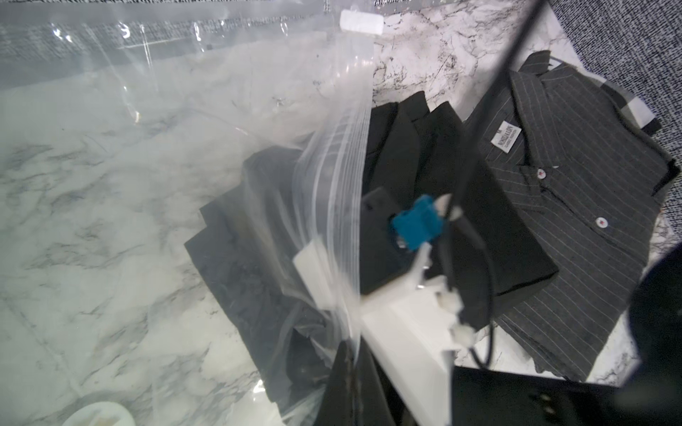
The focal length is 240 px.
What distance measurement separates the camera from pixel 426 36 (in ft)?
1.049

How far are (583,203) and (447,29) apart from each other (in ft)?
0.882

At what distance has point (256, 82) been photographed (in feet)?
0.852

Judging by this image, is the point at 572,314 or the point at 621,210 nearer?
the point at 572,314

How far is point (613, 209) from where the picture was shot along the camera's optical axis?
266mm

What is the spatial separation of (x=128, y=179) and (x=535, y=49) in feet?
1.756

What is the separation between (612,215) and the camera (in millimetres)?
265

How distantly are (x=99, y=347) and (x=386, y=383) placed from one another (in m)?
0.235

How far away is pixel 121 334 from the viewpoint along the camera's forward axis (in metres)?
0.193

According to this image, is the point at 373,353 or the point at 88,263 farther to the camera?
the point at 88,263

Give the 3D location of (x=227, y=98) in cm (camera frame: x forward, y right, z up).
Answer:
(25.1, -12.7, 11.7)

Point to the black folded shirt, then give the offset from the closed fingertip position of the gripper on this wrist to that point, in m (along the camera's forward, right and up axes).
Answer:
[405,155], offset (0.147, 0.058, 0.109)

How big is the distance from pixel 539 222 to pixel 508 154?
0.076 metres

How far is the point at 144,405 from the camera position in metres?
0.189

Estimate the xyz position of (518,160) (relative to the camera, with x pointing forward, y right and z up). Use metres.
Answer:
(0.270, 0.192, 0.060)

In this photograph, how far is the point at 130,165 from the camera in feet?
0.706

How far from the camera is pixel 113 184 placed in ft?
0.688

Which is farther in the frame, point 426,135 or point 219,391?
point 426,135
